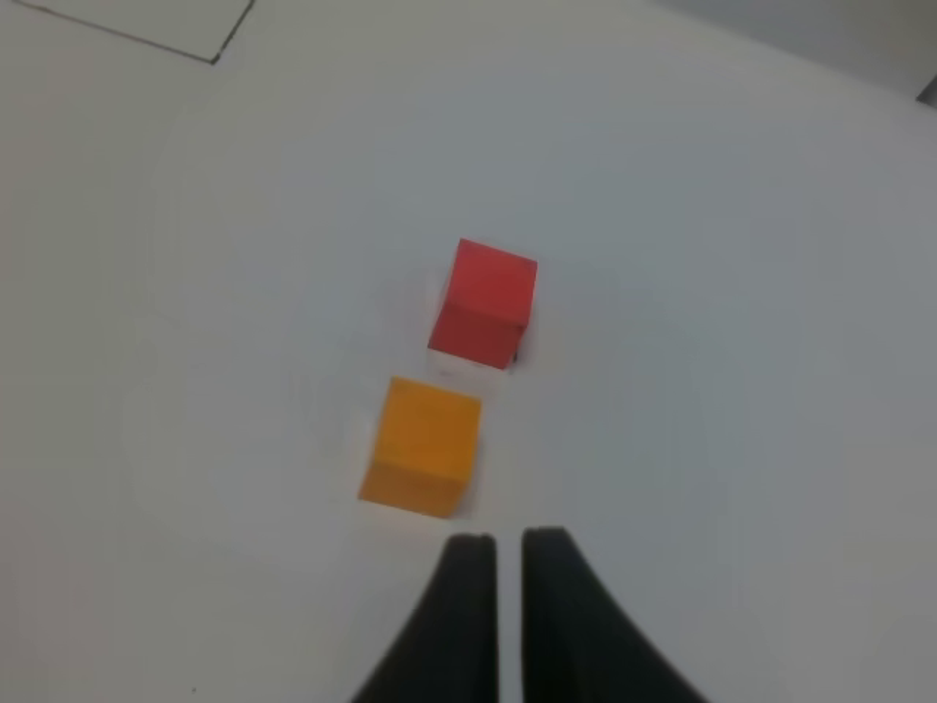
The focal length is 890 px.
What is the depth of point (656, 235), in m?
0.523
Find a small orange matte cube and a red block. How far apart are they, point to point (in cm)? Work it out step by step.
Small orange matte cube: at (428, 435), depth: about 35.6 cm
Red block: at (483, 321), depth: about 40.5 cm
Gap across the image: about 5.3 cm
Depth gap = 40.5 - 35.6 = 4.9 cm
Distance = sqrt(gap across the image^2 + depth gap^2) = sqrt(5.3^2 + 4.9^2) = 7.2 cm
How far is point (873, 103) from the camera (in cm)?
67.4
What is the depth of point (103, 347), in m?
0.384
